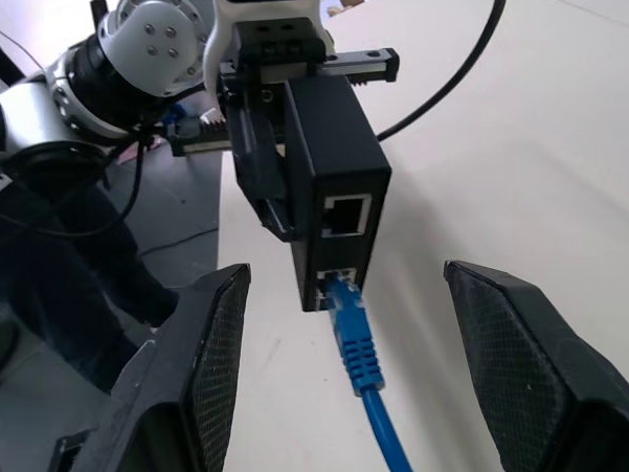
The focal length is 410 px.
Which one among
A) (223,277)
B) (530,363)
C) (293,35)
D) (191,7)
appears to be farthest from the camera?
(191,7)

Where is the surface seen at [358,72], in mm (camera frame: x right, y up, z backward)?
(17, 64, -162)

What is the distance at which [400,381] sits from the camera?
211 millimetres

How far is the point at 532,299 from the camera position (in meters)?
0.07

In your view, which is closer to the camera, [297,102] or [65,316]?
[297,102]

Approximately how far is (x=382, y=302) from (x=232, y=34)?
0.16 metres

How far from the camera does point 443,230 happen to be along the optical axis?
0.875ft

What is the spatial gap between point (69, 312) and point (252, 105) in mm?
786

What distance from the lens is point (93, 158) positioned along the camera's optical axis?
0.28 meters

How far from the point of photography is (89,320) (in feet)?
2.63

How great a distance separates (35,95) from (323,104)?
9.50 inches

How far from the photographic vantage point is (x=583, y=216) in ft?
0.78

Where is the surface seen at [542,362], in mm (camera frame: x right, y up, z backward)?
(35, -20, -64)

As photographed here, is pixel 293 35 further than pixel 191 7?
No

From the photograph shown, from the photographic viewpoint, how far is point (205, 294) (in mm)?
79

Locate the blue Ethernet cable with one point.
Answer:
[361,356]

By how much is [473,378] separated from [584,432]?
0.03m

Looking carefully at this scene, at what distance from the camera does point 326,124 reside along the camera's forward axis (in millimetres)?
113
